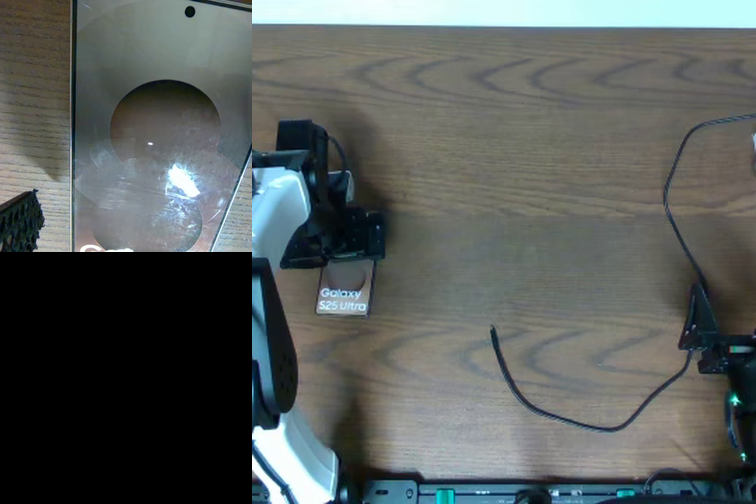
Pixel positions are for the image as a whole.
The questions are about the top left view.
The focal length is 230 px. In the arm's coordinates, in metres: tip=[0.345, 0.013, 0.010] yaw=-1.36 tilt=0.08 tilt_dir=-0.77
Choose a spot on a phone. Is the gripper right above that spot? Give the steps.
Phone: pixel (163, 119)
Where the gripper would land: (153, 180)
Error right in the image ≈ 0.004 m
Error up in the image ≈ 0.032 m
Image right, in the arm's axes = (cos(yaw), sin(yaw)) = (cos(-1.36), sin(-1.36)) = (0.209, -0.978)
Image up, in the arm's axes = (-sin(yaw), cos(yaw)) = (0.978, 0.209)
Move = error right × image right + error up × image up = 0.004 × (0.209, -0.978) + 0.032 × (0.978, 0.209) = (0.032, 0.003) m
Target = tip + move = (0.345, 0.013) + (0.032, 0.003) = (0.377, 0.016) m
Length of the move = √(0.032² + 0.003²) = 0.032 m
Lined up (within 0.02 m)? 0.032 ≥ 0.02, so no
